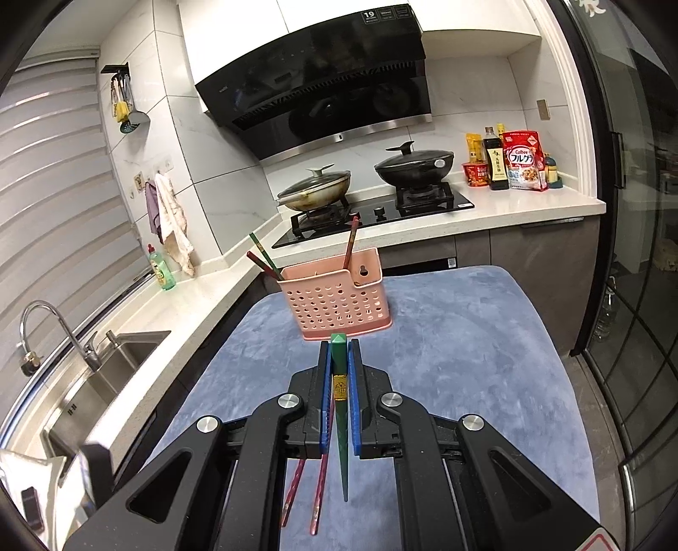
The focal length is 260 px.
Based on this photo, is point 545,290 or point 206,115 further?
point 206,115

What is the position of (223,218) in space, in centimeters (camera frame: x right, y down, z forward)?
(-47.1, -26.7, 95.3)

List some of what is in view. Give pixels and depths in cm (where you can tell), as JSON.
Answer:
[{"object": "sink", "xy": [106, 365]}, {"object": "black stove", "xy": [376, 211], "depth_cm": 89.4}, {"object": "green chopstick", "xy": [340, 407]}]

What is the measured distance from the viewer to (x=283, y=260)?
882 mm

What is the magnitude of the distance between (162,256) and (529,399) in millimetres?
1304

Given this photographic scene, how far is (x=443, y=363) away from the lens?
38.2 centimetres

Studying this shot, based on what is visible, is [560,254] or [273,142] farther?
[273,142]

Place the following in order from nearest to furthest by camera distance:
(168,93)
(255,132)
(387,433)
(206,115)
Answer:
(387,433) < (168,93) < (206,115) < (255,132)

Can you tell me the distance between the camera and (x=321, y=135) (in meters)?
1.096

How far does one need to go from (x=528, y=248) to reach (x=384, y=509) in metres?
0.850

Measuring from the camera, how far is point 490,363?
1.137ft

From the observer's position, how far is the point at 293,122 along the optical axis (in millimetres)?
1024

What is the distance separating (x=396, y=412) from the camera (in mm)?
68

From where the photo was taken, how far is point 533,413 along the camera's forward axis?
24.6 centimetres

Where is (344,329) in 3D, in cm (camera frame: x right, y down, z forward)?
(0.7, 8.5, 50.5)

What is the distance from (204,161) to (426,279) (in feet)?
3.008

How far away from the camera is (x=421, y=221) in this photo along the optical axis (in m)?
0.784

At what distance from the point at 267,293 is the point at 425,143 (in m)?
1.007
